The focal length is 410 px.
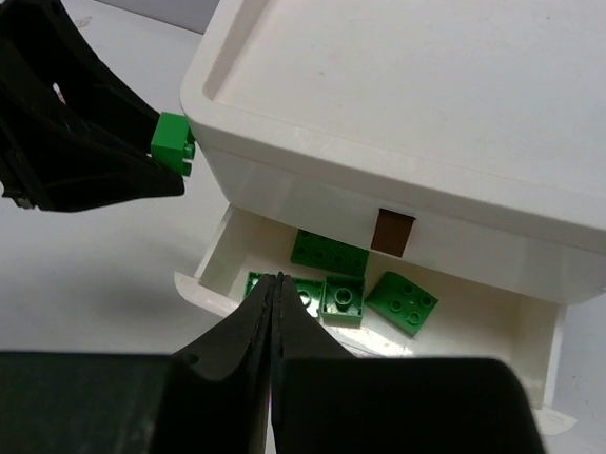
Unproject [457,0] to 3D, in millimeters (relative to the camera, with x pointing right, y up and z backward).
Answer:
(96, 141, -260)

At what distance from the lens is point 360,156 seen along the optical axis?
0.681 feet

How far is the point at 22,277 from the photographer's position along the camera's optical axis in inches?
18.40

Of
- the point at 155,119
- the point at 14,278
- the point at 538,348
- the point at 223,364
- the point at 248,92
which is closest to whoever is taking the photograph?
the point at 223,364

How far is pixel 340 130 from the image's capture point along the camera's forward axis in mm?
231

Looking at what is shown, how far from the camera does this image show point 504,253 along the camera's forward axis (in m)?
0.232

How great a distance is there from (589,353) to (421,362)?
454 mm

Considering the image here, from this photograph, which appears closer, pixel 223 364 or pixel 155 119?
pixel 223 364

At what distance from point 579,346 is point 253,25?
0.402m

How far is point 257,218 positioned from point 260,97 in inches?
5.44

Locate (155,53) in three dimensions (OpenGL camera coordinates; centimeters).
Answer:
(-21.9, 25.8, -61.0)

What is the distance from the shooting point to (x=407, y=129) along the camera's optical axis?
0.748 ft

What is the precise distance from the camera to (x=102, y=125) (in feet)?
0.890

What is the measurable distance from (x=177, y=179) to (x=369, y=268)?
17.8cm

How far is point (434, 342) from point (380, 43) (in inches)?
8.93

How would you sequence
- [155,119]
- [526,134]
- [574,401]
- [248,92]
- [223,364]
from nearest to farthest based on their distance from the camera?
1. [223,364]
2. [526,134]
3. [248,92]
4. [155,119]
5. [574,401]

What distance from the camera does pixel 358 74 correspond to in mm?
245

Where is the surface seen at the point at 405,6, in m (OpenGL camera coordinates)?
(0.064, 0.138, -0.262)

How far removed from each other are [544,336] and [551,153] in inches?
5.72

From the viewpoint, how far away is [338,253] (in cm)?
35.1

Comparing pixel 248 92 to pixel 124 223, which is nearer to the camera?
pixel 248 92

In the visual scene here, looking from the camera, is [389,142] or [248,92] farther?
[248,92]

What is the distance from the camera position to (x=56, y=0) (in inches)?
9.05
